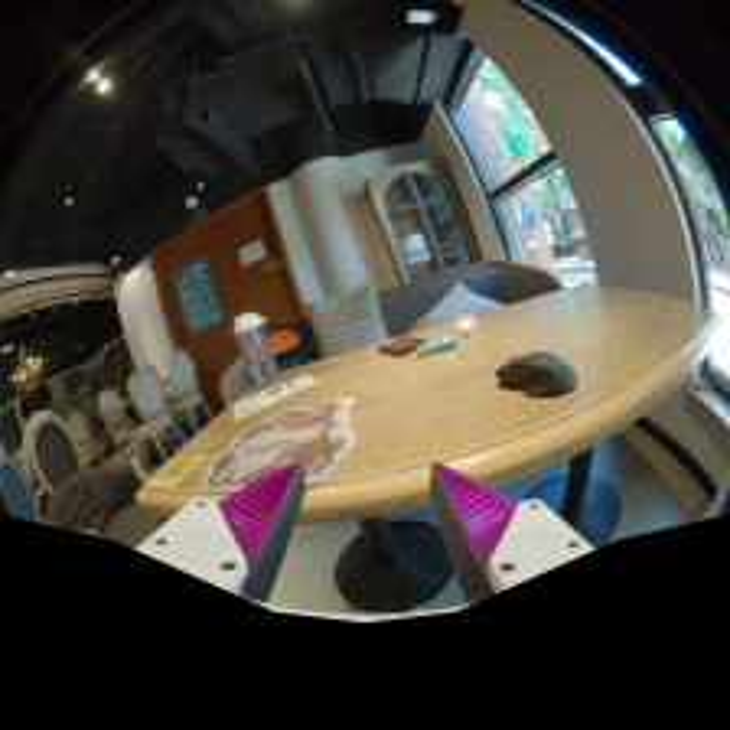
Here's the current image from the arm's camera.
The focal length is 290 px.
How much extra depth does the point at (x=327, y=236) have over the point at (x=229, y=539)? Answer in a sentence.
Behind the point at (x=229, y=539), at a greater camera distance, sits the point at (x=327, y=236), by 262.7 cm.
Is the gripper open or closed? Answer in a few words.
Open, with its fingers apart
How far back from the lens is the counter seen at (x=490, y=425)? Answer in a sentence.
The range from the camera to the counter seen at (x=490, y=425) is 28.4 cm.
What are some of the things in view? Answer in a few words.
Table, computer mouse, cushions, chairs, door, cabinet, windows
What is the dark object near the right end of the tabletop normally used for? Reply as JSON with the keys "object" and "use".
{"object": "computer mouse", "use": "moving the pointer and clicking on a computer"}
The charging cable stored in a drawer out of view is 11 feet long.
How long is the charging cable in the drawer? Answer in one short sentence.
The charging cable is 11 feet long.
